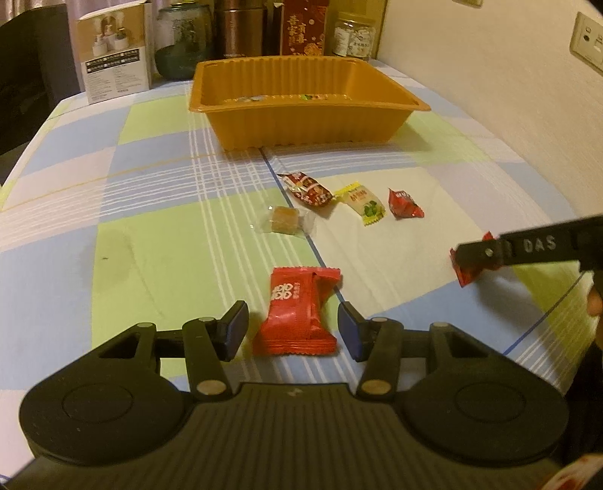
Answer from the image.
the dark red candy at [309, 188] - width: 0.022 m
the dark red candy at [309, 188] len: 0.049 m
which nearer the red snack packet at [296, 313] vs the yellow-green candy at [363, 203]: the red snack packet
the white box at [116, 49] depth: 0.341 m
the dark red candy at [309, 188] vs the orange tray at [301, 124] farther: the orange tray
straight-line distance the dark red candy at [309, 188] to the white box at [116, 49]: 0.455 m
